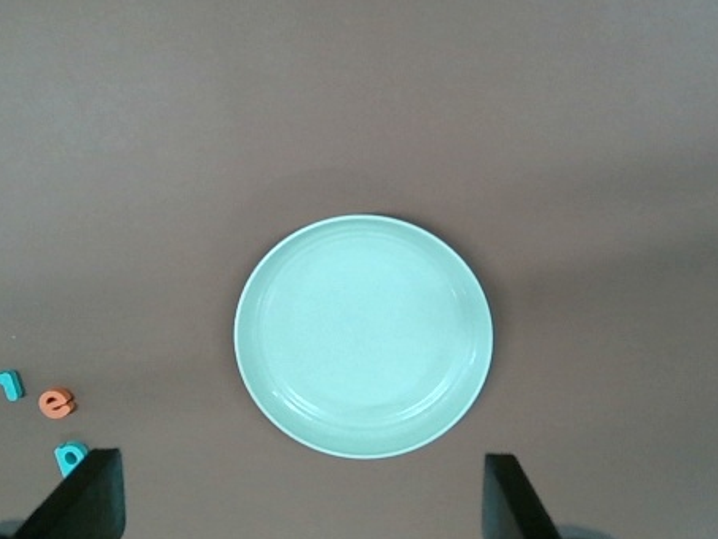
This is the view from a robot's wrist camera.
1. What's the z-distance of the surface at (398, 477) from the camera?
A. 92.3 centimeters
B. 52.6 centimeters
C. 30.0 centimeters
B. 52.6 centimeters
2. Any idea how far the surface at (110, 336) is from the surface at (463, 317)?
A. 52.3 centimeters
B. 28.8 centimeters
B. 28.8 centimeters
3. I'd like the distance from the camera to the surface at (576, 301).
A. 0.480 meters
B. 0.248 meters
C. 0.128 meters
A. 0.480 meters
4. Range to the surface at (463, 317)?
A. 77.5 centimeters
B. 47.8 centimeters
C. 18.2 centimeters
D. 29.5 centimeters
B. 47.8 centimeters
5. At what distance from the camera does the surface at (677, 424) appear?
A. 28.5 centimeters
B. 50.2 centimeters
B. 50.2 centimeters
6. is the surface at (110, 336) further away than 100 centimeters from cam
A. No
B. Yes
A. No
